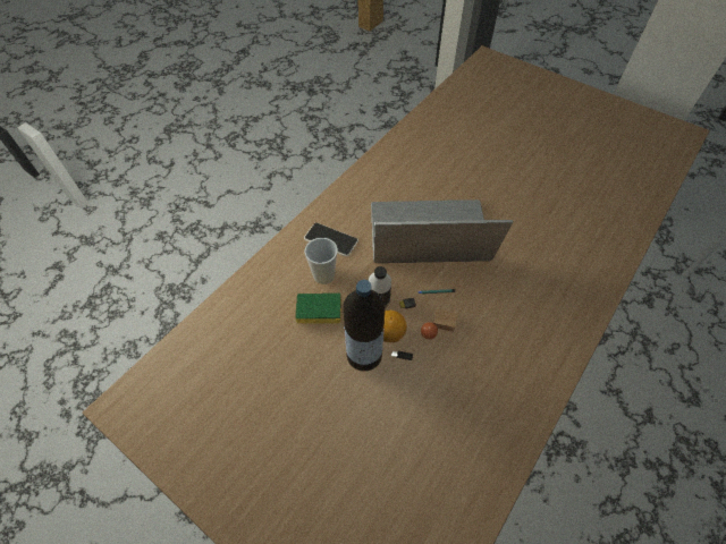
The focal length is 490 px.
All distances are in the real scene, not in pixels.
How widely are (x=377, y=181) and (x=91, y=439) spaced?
1512 millimetres

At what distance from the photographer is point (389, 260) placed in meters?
1.340

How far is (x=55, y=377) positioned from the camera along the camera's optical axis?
206.6cm

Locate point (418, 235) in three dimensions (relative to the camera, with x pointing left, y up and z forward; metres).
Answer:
(-0.138, 0.092, 1.215)

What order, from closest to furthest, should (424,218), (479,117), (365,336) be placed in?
(365,336)
(424,218)
(479,117)

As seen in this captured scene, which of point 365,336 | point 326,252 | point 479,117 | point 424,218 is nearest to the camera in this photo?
point 365,336

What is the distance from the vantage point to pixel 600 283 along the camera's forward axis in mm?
1317

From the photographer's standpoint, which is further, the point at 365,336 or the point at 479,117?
the point at 479,117

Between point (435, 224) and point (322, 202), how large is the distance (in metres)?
0.449

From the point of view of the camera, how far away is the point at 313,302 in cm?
125.2

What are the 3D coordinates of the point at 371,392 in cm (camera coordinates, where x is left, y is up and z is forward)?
(-2.0, -28.5, 114.5)

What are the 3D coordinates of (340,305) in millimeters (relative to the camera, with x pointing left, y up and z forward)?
(58, -87, 1264)

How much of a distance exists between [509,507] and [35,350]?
2.085 m

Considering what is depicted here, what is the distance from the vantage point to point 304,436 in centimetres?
108.7

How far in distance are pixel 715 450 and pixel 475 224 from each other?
1.530 meters

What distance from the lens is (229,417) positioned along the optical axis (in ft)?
3.652

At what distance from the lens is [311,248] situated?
1.275 m

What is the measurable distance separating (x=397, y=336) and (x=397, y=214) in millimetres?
426

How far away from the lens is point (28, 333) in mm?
2187

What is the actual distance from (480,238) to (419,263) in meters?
0.196

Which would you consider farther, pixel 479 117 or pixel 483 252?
pixel 479 117

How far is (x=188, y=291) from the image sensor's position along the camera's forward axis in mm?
2310

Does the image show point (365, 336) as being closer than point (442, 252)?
Yes
